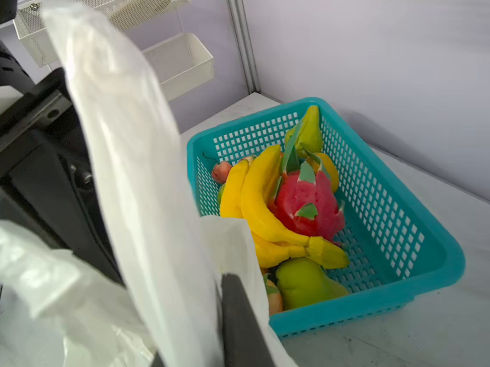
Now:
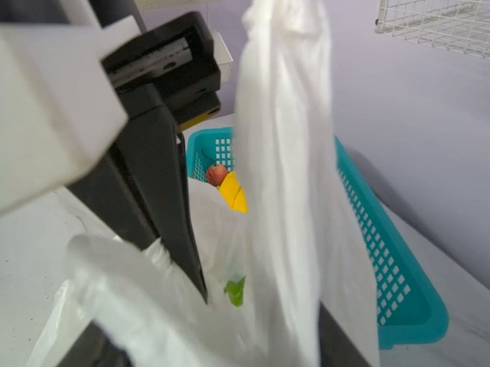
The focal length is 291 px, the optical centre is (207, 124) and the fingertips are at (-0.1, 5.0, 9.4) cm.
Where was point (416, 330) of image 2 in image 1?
[434, 276]
